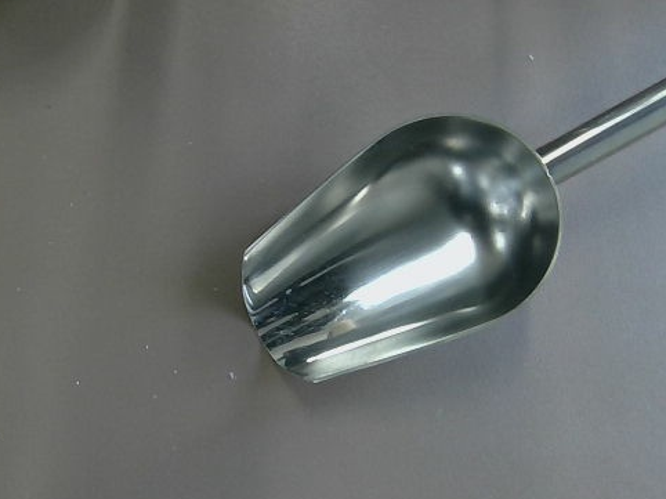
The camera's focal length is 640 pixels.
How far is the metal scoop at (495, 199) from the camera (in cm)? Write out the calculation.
True size ≈ 8.2 cm
Opposite edges: (463, 118), (532, 290)
Apparent size = √((532 - 463)² + (290 - 118)²) = 185 px
Distance = focal length · true size / apparent size = 640 · 8.2 / 185 = 28.4 cm
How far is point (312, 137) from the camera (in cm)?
33.1
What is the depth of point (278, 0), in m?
0.34
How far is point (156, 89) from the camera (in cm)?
33.7
